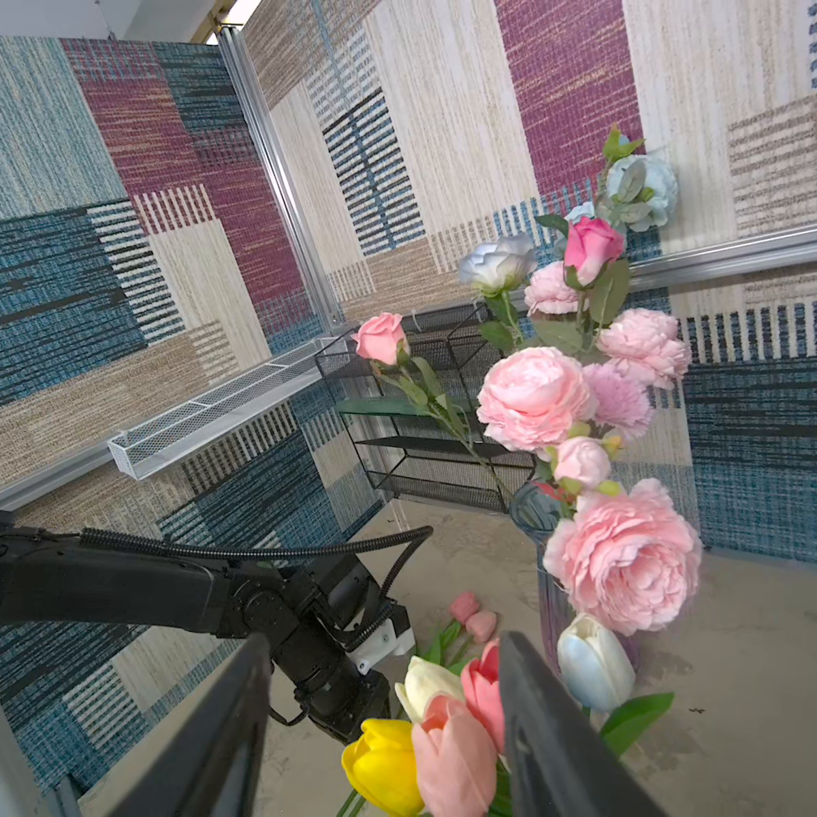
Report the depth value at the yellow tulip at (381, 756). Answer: 0.212 meters
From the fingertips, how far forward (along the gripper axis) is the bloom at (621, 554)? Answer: 0.110 meters
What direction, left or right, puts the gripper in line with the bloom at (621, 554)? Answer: right
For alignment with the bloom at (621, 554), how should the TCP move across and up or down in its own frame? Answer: 0.115 meters right; 0.075 meters down
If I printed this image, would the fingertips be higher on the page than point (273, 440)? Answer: no
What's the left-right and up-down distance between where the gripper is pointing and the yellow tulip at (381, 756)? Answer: 0.003 meters left; 0.142 meters down
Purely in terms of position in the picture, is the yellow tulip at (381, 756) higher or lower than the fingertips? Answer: lower
